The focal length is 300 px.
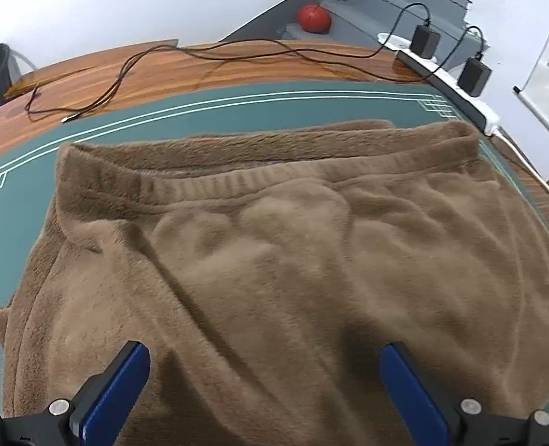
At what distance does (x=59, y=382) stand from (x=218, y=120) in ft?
0.90

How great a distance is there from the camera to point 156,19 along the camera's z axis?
4.077ft

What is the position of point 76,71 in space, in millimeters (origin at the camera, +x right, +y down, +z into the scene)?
(-888, -737, 1000)

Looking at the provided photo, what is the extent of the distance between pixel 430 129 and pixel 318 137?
0.373 feet

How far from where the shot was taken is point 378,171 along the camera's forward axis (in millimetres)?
209

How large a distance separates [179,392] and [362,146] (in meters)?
0.21

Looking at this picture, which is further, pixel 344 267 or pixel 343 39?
pixel 343 39

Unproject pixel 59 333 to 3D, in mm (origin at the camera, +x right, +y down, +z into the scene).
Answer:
(-116, 56, 119)

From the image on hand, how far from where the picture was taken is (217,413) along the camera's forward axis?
0.11 metres

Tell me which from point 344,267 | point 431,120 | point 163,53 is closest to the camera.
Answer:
point 344,267

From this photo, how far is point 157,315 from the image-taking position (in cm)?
13.2

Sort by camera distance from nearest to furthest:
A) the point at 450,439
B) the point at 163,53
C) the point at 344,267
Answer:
the point at 450,439 < the point at 344,267 < the point at 163,53

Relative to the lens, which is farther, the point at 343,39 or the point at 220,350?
the point at 343,39

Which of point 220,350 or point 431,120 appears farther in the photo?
point 431,120

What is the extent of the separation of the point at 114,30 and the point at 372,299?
1765 mm

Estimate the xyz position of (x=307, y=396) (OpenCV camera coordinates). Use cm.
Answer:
(1.6, 7.7, 11.6)

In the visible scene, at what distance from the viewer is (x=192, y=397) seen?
0.11 metres

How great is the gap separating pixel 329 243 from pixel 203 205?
8.8 centimetres

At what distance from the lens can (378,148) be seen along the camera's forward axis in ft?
0.73

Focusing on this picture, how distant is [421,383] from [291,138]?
19.8cm

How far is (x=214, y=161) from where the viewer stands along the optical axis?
0.22 meters

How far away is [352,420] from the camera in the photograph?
10.9cm

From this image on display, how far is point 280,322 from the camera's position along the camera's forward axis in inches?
5.45
